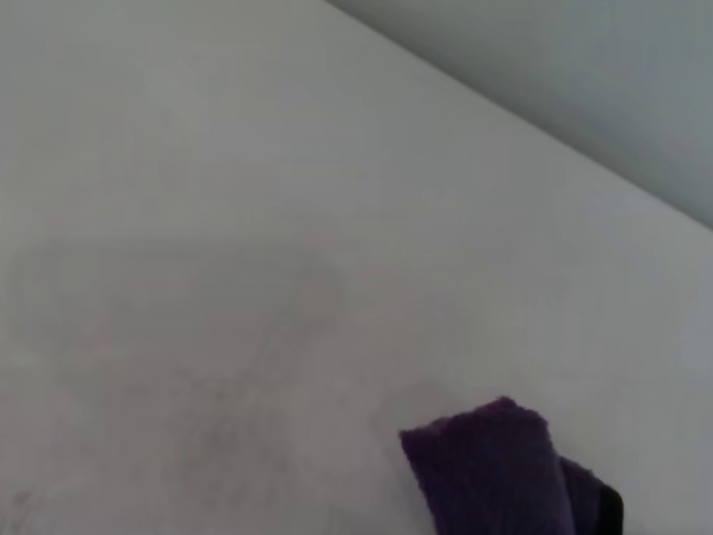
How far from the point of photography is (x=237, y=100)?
11.58 inches

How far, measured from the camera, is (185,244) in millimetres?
255

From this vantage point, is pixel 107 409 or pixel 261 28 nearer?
pixel 107 409

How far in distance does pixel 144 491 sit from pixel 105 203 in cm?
10.2

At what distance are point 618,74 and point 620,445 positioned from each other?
0.15 meters

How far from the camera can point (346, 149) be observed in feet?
0.97

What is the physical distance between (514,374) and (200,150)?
5.68 inches

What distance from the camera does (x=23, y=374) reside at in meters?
0.22

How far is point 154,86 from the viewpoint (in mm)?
288

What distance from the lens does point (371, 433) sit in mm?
237

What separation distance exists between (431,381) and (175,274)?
9.6 cm

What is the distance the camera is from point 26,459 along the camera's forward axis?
0.21 meters

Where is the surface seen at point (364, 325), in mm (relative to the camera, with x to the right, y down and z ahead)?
(3, 21, 255)

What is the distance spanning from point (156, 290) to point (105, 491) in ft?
0.22

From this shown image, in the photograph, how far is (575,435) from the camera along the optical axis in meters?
0.25

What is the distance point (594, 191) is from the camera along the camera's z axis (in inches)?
12.29

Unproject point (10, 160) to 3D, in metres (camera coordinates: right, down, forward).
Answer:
(-0.121, -0.038, 0.257)

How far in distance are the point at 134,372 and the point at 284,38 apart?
0.542 feet

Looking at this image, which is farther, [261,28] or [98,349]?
[261,28]

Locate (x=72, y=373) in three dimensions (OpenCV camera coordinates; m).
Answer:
(-0.088, 0.033, 0.226)
